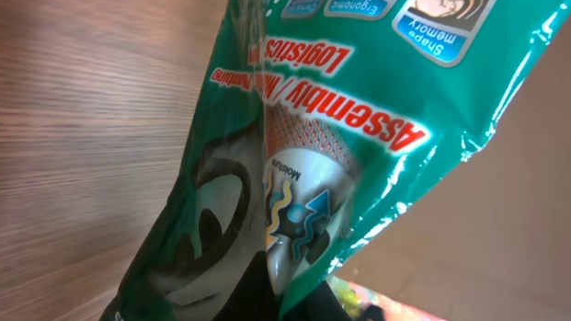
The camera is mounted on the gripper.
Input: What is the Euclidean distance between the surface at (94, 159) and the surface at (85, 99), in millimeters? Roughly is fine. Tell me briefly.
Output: Around 37 millimetres.
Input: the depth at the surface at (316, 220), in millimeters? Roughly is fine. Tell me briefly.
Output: 66 millimetres.
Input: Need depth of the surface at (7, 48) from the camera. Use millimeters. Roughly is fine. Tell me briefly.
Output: Somewhere near 131 millimetres.
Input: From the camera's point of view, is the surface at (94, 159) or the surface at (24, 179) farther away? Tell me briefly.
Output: The surface at (94, 159) is further away.
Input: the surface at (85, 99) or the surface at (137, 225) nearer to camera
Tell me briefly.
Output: Closer: the surface at (85, 99)
